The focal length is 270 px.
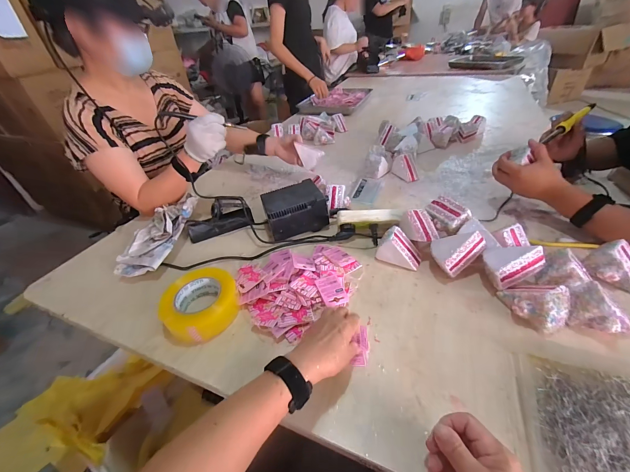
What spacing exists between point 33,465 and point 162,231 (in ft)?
3.207

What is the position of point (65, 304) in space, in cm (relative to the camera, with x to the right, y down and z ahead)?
(-51.1, 14.0, 56.2)

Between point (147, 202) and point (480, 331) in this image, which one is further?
point (147, 202)

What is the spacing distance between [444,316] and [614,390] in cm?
20.7

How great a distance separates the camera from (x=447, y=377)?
1.296 ft

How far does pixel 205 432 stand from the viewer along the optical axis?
25.9cm

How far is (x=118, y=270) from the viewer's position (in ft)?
1.965

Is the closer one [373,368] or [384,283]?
[373,368]

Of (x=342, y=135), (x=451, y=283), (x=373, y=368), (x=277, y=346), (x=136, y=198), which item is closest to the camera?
(x=373, y=368)

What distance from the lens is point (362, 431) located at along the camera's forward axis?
356 millimetres

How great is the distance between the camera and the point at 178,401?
3.077ft

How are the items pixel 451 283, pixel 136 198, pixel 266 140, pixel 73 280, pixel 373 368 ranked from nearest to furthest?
pixel 373 368, pixel 451 283, pixel 73 280, pixel 136 198, pixel 266 140

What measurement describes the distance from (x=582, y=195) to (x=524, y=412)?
0.488 metres

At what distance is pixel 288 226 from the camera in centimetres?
65.1

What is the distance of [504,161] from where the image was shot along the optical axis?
2.140 ft

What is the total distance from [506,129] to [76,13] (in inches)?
61.85

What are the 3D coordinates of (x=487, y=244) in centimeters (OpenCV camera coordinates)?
(32.8, 1.5, 52.3)

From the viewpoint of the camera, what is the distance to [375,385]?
1.290 ft

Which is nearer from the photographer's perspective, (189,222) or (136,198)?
(189,222)

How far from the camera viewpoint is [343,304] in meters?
0.495

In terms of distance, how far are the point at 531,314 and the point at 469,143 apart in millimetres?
872

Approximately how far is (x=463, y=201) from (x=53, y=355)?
5.464 ft

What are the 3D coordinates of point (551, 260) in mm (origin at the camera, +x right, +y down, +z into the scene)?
(424, 43, 492)
